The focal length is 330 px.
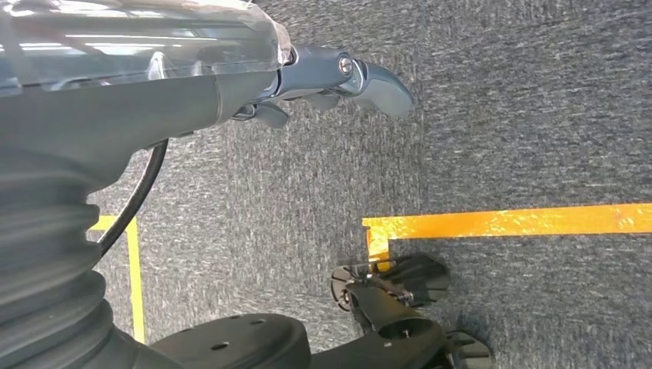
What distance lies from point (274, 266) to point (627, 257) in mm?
610

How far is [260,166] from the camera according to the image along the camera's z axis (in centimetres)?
73.1

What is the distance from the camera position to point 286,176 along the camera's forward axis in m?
0.705

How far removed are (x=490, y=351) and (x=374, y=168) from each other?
1.211 feet

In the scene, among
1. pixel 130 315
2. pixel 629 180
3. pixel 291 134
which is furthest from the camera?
pixel 130 315

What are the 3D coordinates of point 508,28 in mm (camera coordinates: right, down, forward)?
(280, -243, 505)

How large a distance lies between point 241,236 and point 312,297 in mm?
216

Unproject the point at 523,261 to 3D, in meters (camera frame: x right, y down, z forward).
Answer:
(0.315, 0.119, 0.525)

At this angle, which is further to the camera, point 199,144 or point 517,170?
point 199,144

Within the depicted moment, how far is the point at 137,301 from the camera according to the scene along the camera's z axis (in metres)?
0.966

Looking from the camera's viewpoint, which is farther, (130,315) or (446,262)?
(130,315)

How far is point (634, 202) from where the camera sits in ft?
1.508

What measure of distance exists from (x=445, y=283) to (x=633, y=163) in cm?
31.6

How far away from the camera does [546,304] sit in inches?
20.36

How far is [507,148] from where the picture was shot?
521 mm

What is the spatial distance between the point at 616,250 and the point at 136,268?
1.087m

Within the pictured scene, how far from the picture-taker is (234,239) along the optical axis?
0.782 metres

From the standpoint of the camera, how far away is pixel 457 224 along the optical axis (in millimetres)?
564

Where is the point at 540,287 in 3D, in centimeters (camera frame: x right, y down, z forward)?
(33.7, 15.8, 51.8)

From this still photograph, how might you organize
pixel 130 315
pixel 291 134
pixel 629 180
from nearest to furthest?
1. pixel 629 180
2. pixel 291 134
3. pixel 130 315

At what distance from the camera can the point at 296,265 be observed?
0.713m

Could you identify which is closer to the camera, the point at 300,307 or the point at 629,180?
the point at 629,180

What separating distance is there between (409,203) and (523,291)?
0.746 ft
